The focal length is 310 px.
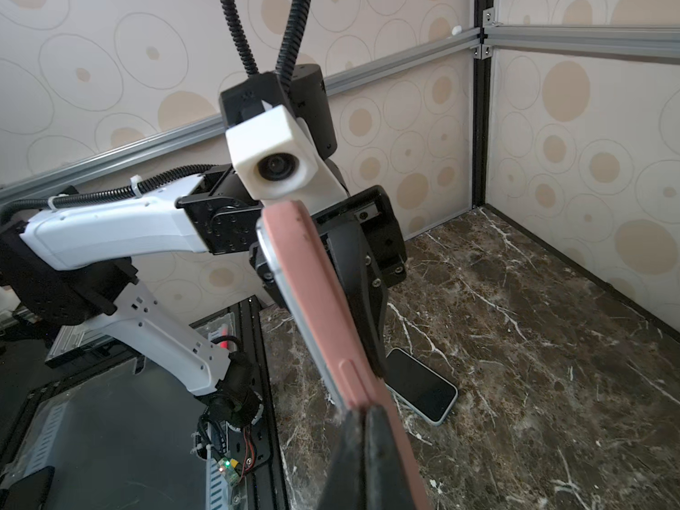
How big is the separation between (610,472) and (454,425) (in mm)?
213

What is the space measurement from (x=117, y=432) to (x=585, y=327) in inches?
37.63

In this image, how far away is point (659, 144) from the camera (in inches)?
17.36

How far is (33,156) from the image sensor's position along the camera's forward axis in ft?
1.863

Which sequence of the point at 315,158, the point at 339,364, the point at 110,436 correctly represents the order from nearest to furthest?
the point at 339,364, the point at 315,158, the point at 110,436

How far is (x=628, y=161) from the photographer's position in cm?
49.4

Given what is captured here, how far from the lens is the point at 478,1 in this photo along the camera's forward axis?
0.632 metres

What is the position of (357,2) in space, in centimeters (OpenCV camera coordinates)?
(3.7, -46.1, 58.5)

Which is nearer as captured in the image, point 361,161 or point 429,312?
point 429,312

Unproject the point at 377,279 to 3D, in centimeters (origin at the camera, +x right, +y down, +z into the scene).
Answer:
(2.6, 1.5, 20.2)

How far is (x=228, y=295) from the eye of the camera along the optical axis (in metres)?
0.848

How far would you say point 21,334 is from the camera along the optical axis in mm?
1100

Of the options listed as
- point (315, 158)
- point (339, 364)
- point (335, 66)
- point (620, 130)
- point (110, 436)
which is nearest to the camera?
point (339, 364)

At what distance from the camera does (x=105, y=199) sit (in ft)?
1.026

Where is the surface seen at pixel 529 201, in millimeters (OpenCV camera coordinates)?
(494, -130, 745)

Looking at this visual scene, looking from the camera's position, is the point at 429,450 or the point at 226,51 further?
the point at 226,51

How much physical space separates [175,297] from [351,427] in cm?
83.2

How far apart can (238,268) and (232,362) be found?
31.7cm

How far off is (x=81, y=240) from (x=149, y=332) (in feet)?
0.564

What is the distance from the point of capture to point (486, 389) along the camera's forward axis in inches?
20.49

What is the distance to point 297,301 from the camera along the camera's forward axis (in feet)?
0.292

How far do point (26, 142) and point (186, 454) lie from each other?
57.4 centimetres

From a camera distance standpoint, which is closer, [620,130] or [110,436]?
[620,130]
